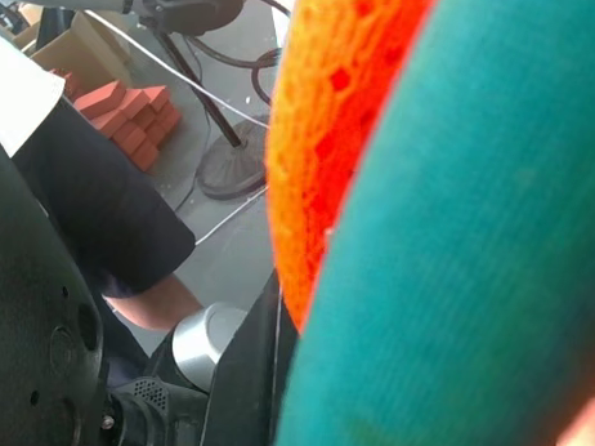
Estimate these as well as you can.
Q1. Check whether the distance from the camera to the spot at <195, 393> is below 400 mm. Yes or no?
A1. yes

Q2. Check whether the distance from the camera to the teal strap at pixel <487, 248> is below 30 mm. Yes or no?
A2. no

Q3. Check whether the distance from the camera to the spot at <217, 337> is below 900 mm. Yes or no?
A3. yes

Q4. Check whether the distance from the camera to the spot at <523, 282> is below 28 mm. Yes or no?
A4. no

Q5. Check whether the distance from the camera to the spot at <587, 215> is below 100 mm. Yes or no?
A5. yes

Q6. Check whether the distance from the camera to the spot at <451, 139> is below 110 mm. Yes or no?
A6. yes

